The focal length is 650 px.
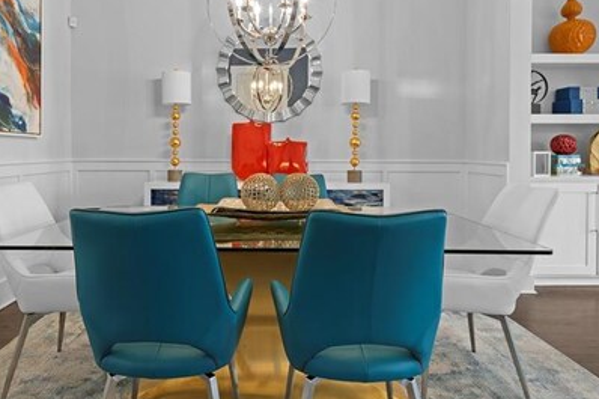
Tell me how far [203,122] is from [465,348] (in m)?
3.08

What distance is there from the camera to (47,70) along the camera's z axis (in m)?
4.88

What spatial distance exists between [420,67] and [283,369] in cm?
362

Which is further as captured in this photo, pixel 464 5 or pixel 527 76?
pixel 464 5

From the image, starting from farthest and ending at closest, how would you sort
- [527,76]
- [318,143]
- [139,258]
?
[318,143] → [527,76] → [139,258]

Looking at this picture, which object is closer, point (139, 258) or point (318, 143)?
point (139, 258)

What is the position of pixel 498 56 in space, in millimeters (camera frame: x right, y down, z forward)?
(1520, -1096, 4969)

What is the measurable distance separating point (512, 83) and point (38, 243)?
3.69 meters

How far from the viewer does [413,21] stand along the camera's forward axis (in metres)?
5.66

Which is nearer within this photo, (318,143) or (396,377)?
(396,377)

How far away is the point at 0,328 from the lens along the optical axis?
3679mm

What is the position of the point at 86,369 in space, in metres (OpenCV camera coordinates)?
(-0.99, 0.79, 3.02)

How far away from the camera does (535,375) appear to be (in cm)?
309

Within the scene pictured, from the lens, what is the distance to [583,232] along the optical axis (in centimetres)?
504

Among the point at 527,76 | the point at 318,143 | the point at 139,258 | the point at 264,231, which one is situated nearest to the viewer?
the point at 139,258

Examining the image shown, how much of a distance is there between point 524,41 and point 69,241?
3.71 m

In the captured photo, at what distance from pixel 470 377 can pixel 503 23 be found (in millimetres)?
2898

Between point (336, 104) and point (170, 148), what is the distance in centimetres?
150

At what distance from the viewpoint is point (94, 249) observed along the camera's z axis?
6.07 ft

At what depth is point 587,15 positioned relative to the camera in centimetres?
555

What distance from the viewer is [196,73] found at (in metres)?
5.57

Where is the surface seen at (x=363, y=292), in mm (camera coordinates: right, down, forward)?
(177, 258, 1843)

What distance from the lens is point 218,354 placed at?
1950mm
